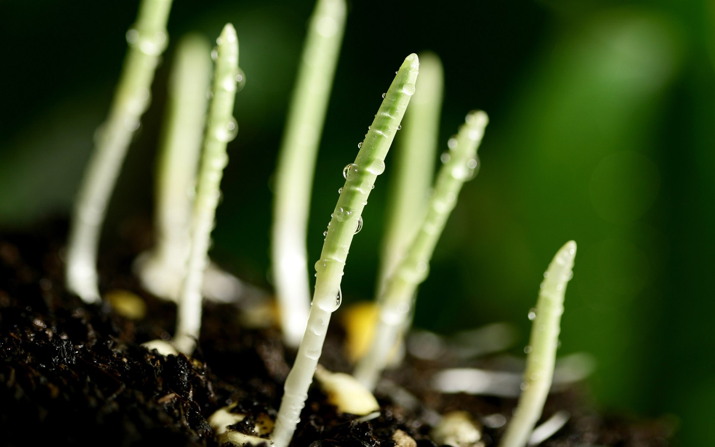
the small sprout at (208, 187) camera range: 0.07 m
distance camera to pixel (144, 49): 0.08 m
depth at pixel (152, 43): 0.08 m
